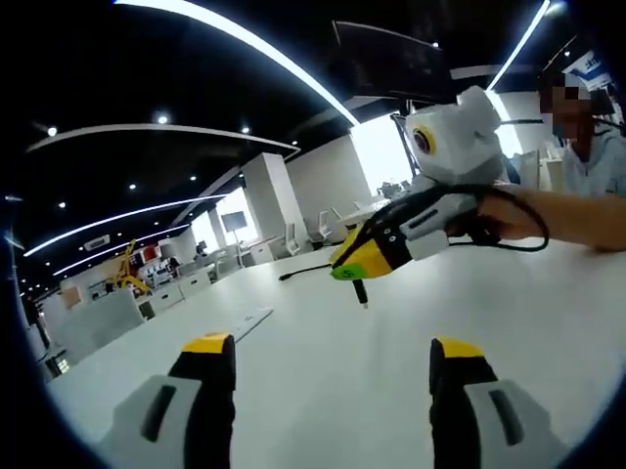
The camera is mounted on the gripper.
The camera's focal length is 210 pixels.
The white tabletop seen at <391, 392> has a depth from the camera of 12 cm.
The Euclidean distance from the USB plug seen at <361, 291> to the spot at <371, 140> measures 490 cm.
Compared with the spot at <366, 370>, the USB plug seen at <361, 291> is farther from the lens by 6 cm.
